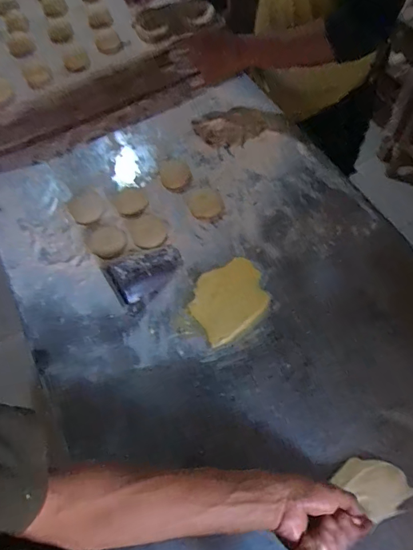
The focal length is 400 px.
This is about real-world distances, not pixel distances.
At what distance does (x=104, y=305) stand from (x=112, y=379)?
0.131 meters

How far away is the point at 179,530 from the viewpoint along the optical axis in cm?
41.4

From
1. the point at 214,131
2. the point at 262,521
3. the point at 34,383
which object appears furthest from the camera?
the point at 214,131

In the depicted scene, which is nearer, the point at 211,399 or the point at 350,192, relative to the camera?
the point at 211,399

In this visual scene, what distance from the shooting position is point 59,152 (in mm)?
889

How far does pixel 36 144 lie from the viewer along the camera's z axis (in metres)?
0.888

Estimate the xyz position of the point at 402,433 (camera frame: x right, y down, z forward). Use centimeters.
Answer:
(26.4, 21.2, 53.3)

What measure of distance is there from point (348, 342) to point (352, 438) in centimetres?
13.2

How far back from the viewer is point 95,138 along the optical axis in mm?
879

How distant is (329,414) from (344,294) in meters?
0.190

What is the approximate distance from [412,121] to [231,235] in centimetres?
145.1

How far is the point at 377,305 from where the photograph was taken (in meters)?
0.609

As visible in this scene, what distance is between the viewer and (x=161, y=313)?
2.136 feet

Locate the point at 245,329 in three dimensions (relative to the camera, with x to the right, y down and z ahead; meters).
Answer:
(0.061, 0.084, 0.617)

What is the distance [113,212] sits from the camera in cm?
76.4

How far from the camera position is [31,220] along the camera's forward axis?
2.556ft

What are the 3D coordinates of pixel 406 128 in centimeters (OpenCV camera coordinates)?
(89.1, -65.1, 177.0)

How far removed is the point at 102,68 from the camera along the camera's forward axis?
3.037 ft

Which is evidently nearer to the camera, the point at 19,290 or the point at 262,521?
the point at 262,521

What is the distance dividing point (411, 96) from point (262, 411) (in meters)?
1.656

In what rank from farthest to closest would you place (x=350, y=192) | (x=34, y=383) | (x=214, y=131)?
(x=214, y=131) > (x=350, y=192) > (x=34, y=383)

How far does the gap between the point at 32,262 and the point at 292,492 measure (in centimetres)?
57.0

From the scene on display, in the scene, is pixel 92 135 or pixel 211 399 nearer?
pixel 211 399
